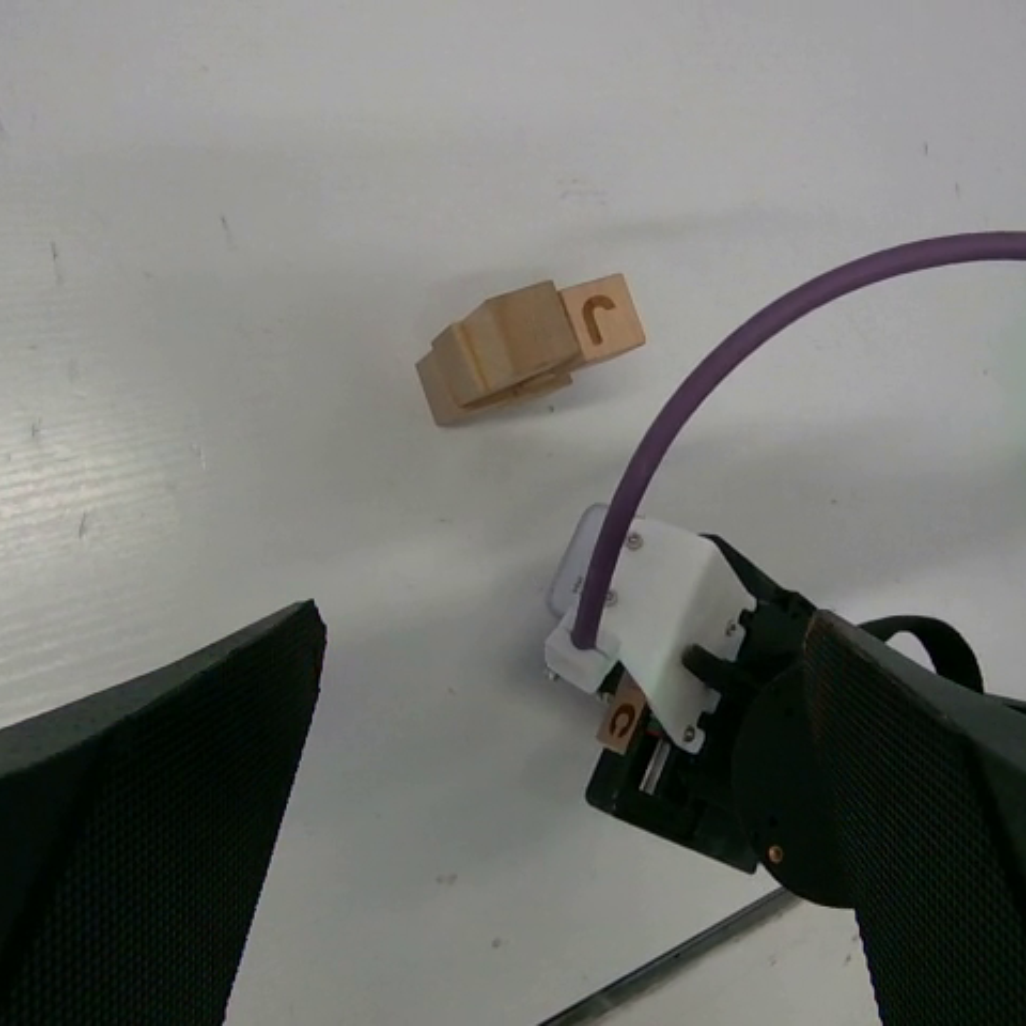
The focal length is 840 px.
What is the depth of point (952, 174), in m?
0.553
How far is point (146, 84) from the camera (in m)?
0.338
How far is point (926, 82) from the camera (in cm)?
54.7
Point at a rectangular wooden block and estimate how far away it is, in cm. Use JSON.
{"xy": [601, 311], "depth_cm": 32.6}
